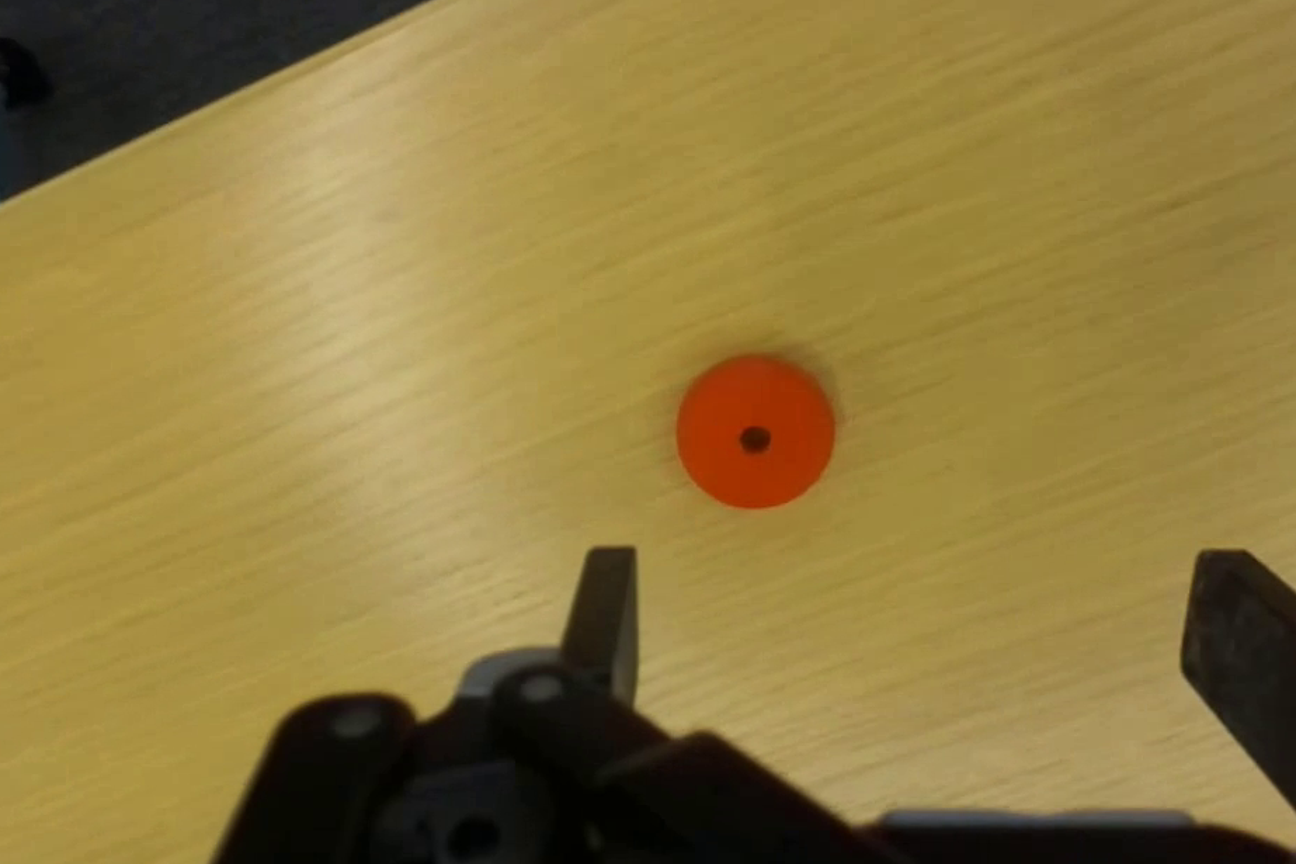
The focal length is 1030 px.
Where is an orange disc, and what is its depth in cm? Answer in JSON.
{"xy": [757, 424], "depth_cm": 23.9}
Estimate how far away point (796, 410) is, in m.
0.237
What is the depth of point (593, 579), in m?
0.142
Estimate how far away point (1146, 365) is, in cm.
24.7
